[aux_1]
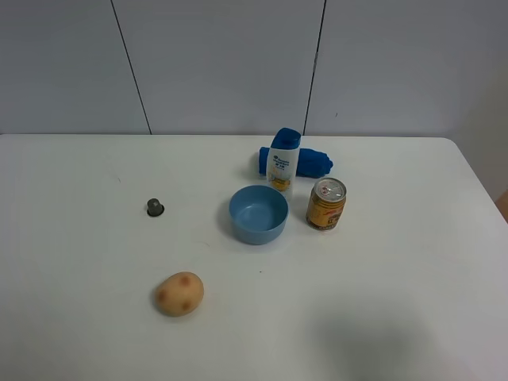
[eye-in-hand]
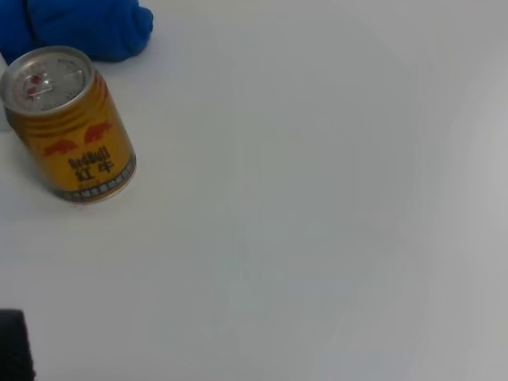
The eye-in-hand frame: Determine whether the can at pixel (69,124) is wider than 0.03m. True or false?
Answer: true
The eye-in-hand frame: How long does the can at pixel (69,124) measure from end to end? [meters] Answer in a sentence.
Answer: Judging from the image, the can at pixel (69,124) is about 0.108m long.
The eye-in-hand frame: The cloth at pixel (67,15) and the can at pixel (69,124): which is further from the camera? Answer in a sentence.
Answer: Of the cloth at pixel (67,15) and the can at pixel (69,124), the more remote from the camera is the cloth.
